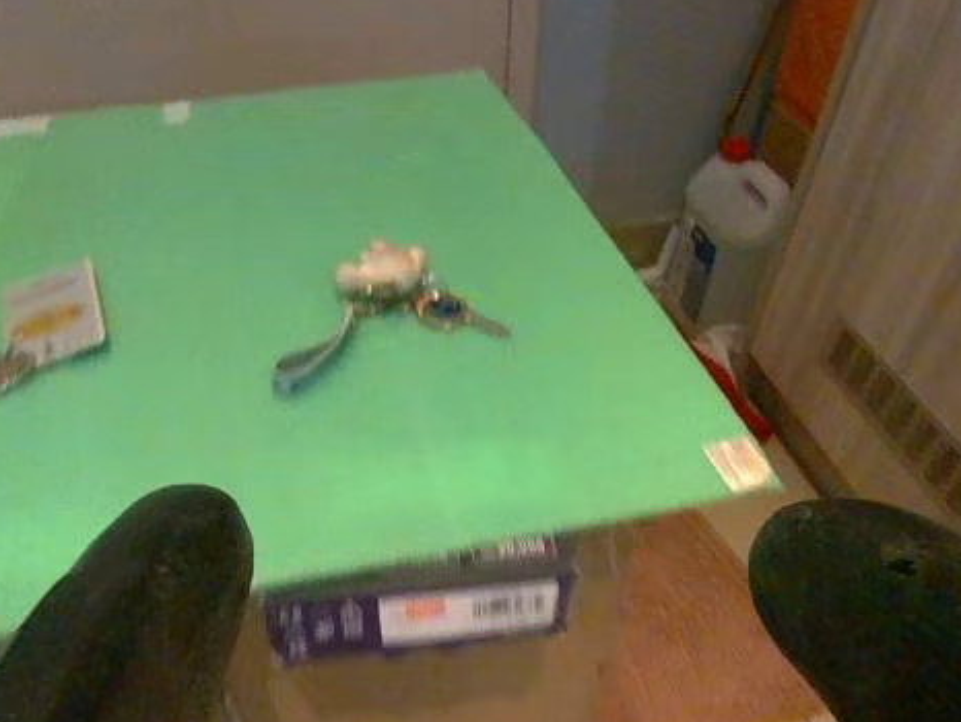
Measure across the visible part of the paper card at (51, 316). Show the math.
Actual span ~ 4.9 cm
Edges: (4, 333), (98, 301)
Span in the image = sqrt((98 - 4)**2 + (333 - 301)**2) = 99 px
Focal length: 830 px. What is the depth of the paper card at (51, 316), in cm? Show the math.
Depth = focal length * actual span / span in the image = 830 * 4.9 / 99 = 41.1 cm
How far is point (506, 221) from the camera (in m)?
0.503
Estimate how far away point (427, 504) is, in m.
0.355
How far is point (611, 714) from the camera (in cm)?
85.5
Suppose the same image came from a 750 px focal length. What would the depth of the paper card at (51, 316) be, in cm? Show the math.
Depth = focal length * actual span / span in the image = 750 * 4.9 / 99 = 37.1 cm
